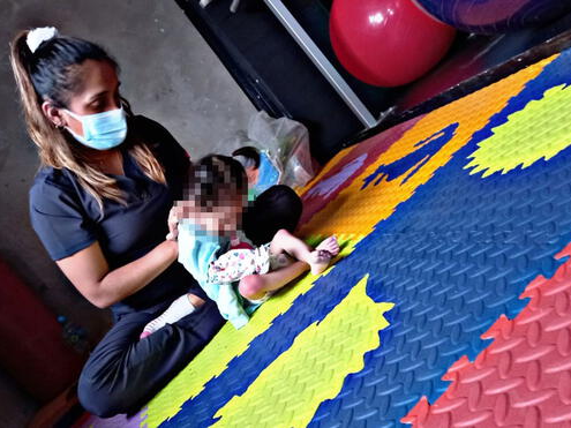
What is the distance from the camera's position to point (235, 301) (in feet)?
4.86

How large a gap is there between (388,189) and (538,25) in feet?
3.09

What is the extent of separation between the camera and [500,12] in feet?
5.95

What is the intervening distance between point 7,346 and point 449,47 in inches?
101

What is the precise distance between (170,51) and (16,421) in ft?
7.03

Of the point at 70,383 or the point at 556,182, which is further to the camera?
the point at 70,383

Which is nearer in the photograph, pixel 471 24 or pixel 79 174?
pixel 79 174

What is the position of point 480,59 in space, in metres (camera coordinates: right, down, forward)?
(0.86, -0.68, 2.24)

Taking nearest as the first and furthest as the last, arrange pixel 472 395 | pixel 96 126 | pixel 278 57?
1. pixel 472 395
2. pixel 96 126
3. pixel 278 57

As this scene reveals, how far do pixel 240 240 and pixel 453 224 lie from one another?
27.1 inches

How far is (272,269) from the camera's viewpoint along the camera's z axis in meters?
1.40

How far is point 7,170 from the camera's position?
2.64m

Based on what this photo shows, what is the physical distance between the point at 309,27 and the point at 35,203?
2.01 m

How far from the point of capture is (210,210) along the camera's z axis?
1.40 m

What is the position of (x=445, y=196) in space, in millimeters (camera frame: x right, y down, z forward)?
(372, -40, 1173)

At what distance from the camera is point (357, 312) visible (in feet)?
3.21

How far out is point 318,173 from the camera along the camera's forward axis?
2876 millimetres

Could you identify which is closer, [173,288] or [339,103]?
[173,288]

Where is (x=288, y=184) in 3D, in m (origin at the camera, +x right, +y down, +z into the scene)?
(0.02, -0.17, 2.86)

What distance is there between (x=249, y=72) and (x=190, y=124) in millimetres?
500

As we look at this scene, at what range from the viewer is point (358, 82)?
9.72 ft

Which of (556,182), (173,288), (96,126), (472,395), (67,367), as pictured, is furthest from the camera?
(67,367)

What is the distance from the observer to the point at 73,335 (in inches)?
102
